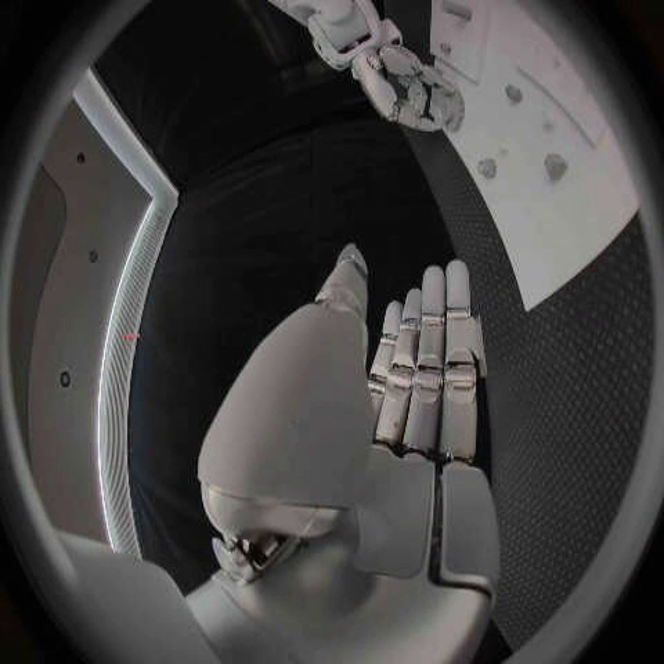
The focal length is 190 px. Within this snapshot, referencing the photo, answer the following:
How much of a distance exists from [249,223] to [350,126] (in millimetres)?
911

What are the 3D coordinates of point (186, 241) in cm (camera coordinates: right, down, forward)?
(-106.9, -52.3, 105.9)

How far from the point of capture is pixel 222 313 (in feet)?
2.63

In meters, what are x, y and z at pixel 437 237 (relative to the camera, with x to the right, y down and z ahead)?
(0.422, -0.316, 0.688)

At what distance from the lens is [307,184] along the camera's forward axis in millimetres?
932

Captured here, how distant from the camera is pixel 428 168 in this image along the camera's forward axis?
1.319 feet

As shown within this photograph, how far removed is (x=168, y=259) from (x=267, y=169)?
36.05 inches

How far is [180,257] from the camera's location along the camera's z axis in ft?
3.35

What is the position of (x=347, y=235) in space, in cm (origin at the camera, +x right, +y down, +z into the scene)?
(5.3, -33.3, 78.4)

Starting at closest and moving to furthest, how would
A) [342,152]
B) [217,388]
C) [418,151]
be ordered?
[418,151], [217,388], [342,152]

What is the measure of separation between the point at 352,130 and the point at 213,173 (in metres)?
1.22

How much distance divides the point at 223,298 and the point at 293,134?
1156 mm

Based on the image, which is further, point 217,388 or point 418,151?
point 217,388

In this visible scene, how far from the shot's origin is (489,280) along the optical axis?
0.25 meters

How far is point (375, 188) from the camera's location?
2.742 ft

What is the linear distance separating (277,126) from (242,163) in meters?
0.36

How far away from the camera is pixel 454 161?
0.887 feet

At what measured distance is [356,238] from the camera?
767 mm

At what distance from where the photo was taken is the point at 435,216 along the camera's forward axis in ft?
2.33

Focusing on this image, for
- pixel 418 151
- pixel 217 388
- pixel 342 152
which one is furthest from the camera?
pixel 342 152

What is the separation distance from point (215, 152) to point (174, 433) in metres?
1.70

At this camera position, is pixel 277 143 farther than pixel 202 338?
Yes
